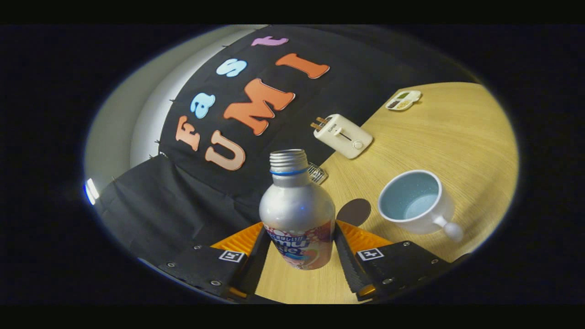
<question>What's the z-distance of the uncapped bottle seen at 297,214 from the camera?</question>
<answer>10.1 centimeters.</answer>
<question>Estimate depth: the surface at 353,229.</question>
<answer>11.7 centimeters.</answer>
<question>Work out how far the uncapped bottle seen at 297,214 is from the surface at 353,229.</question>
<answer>5.8 centimeters.</answer>
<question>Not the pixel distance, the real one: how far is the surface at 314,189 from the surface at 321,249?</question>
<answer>6.7 centimeters.</answer>
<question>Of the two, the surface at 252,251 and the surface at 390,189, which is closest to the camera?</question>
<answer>The surface at 252,251.</answer>
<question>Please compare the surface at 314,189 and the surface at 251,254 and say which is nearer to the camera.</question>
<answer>The surface at 251,254.</answer>
